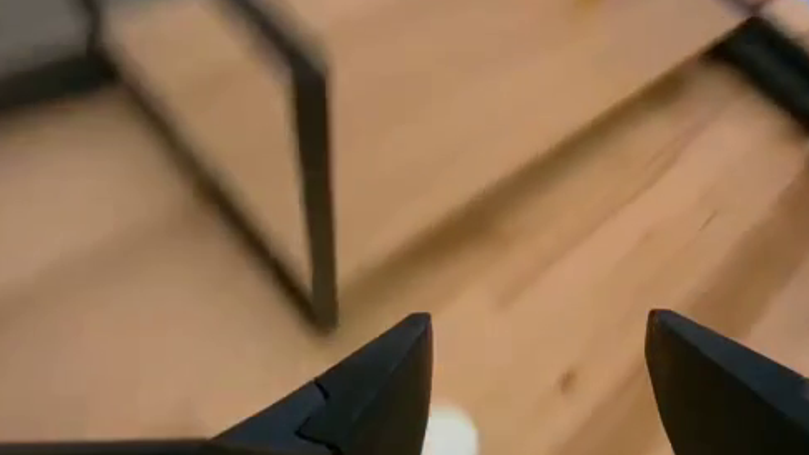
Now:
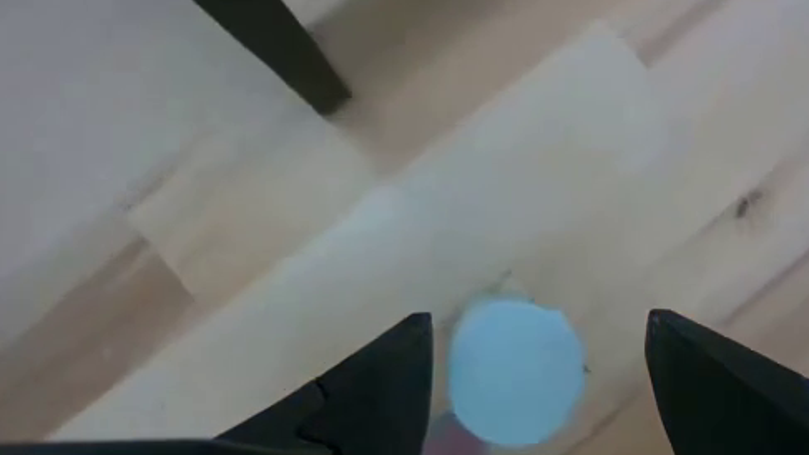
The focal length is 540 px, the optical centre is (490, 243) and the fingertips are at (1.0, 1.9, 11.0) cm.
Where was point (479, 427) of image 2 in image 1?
out of view
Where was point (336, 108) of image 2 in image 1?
[328, 334]
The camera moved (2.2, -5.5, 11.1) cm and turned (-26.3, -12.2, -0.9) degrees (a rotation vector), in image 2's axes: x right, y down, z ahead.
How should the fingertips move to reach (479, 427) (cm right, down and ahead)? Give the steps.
In image 1: out of view, so can't triangulate
Depth by eye ≈ 9.5 cm
Right of the camera = (x - centre x) * depth / focal length = (479 - 490) * 9.5 / 540 = -0.2 cm
Down from the camera = (y - centre y) * depth / focal length = (427 - 243) * 9.5 / 540 = 3.2 cm
From the fingertips = (right, down, depth) - fingertips = (-0.2, 3.2, 9.5) - (1.0, 1.9, 11.0) = (-1.2, 1.3, -1.5) cm
Would the fingertips close on that exact spot? yes
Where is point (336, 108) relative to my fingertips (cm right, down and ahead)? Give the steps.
In image 1: (328, 334)
Lens distortion: small
Without the rotation = (328, 334) rotated by (26.3, 12.2, 0.9) degrees = (447, 79)
Disparity in x = 447 - 336 = 111 px
Pixels from centre = 447 - 490 = -43 px
Depth = (focal length * move right - pixels from centre * move ahead) / disparity = (540 * 2.2 - (-43) * 11.1) / 111 = (1188 - (-477.3)) / 111 = 1665.3 / 111 = 15.0 cm
Right of the camera = (x - centre x) * depth / focal length = (336 - 490) * 15.0 / 540 = -4.3 cm
Down from the camera = (y - centre y) * depth / focal length = (108 - 243) * 15.0 / 540 = -3.8 cm
From the fingertips = (right, down, depth) - fingertips = (-4.3, -3.8, 15.0) - (1.0, 1.9, 11.0) = (-5.3, -5.7, 4.0) cm
Would the fingertips close on that exact spot? no
